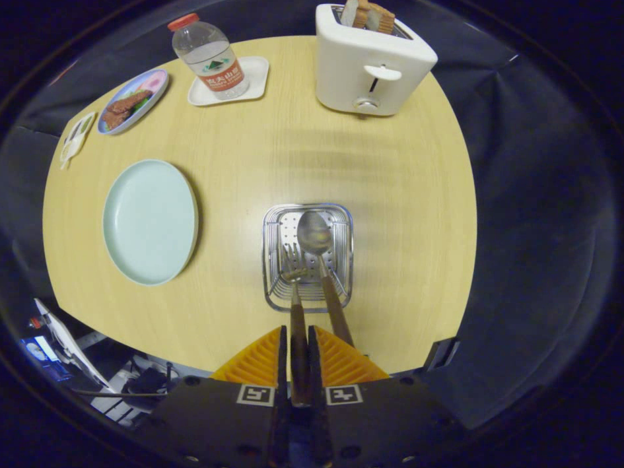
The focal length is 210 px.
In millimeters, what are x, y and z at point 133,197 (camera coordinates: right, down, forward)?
(-289, -73, 251)

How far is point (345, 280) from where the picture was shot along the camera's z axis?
27.3 cm

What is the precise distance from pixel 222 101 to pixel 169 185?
0.569 ft

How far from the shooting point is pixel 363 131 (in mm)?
268

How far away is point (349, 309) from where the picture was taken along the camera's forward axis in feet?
0.93

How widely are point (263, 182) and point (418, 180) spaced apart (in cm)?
22.1

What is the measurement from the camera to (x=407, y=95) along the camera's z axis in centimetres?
18.3

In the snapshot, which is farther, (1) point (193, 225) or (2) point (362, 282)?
(2) point (362, 282)

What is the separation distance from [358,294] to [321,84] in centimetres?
32.5

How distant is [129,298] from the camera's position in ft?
0.86

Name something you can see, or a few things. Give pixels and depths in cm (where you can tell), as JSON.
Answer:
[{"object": "pale green plate", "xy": [151, 222], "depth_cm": 25.9}, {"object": "wire cutlery holder", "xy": [308, 257]}, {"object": "white toaster", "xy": [370, 63]}, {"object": "small white tray", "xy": [255, 80]}, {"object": "water bottle", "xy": [208, 57]}]

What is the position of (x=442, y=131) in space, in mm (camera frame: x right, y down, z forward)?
(223, -199, 268)

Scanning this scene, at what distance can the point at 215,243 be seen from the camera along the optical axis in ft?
0.90

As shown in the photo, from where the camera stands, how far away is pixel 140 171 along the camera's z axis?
0.791 feet

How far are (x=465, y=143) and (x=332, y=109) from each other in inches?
9.89

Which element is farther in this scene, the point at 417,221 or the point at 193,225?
the point at 417,221

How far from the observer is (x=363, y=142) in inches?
10.61
